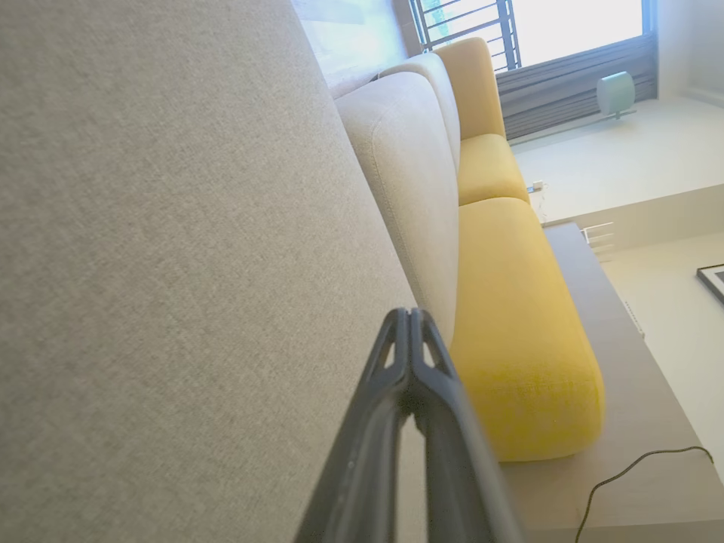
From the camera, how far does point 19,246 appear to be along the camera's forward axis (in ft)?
0.400

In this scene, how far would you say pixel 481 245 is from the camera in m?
1.289

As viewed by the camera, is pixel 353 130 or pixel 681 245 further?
pixel 681 245

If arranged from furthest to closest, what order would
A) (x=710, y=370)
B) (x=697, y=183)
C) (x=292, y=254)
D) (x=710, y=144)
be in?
1. (x=710, y=144)
2. (x=697, y=183)
3. (x=710, y=370)
4. (x=292, y=254)

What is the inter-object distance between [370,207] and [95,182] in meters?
0.290

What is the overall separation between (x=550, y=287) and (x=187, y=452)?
1043 millimetres

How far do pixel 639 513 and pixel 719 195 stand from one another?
171.5 cm

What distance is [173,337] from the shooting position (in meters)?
0.161

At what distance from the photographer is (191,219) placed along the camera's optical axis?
17.9 centimetres

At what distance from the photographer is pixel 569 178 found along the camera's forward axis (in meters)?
2.207

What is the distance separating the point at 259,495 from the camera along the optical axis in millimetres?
186

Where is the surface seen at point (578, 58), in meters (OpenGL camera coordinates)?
(1.896, 1.886, -2.965)

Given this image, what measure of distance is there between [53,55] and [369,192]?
12.54 inches

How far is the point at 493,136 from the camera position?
7.847ft

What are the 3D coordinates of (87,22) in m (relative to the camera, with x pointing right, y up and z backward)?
(-0.112, 0.101, -0.153)

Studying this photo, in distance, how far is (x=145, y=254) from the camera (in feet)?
0.514

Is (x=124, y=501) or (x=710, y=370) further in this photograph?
(x=710, y=370)

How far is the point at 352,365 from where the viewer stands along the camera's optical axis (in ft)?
0.925

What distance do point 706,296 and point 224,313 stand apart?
6.565 ft

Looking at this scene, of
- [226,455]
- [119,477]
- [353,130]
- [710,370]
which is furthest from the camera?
[710,370]

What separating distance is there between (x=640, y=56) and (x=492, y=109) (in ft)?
5.628

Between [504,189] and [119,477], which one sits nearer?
[119,477]

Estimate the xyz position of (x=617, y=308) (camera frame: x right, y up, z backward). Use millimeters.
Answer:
(927, -138, -1244)
